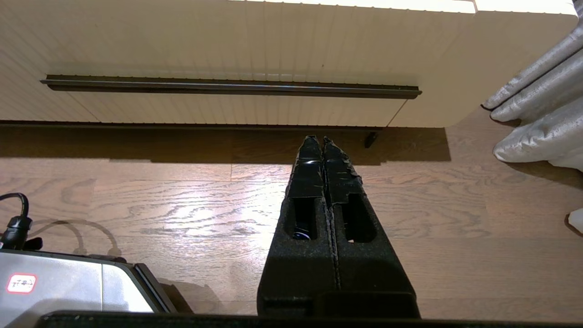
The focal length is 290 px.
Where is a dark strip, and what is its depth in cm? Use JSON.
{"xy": [59, 82], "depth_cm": 43.2}
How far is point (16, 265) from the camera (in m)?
0.393
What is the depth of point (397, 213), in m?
0.687
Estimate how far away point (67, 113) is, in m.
0.540
